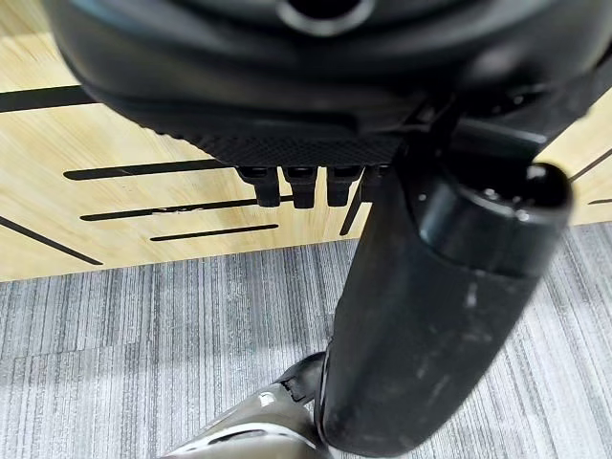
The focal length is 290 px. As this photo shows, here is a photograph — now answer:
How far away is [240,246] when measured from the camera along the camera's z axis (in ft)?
1.76

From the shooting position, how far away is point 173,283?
2.098 feet

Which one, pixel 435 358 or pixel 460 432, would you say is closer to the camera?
pixel 435 358

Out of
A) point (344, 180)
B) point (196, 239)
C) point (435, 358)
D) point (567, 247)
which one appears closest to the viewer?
point (435, 358)

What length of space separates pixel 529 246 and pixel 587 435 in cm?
85.0

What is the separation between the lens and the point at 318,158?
0.08 meters

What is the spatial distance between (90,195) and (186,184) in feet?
0.31

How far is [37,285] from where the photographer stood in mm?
622

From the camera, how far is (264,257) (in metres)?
0.67

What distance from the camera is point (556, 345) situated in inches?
25.54

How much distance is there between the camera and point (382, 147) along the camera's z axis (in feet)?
0.22

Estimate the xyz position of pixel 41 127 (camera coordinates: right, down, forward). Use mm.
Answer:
(-196, -79, 204)

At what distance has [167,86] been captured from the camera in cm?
4.7

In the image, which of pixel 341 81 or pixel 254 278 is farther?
pixel 254 278

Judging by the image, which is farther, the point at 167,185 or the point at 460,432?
the point at 460,432

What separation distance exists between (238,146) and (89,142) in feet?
0.74

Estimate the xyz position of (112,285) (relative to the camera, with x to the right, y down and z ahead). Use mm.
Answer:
(-448, 100, 632)

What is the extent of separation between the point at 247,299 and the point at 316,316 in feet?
0.51

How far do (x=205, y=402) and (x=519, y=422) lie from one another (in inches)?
24.99

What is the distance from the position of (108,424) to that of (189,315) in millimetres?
236

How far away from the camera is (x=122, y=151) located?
0.24 m

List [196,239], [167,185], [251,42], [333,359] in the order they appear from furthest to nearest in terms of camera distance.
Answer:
[196,239]
[167,185]
[333,359]
[251,42]

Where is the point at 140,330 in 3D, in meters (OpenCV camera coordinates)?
(-0.372, 0.189, 0.606)
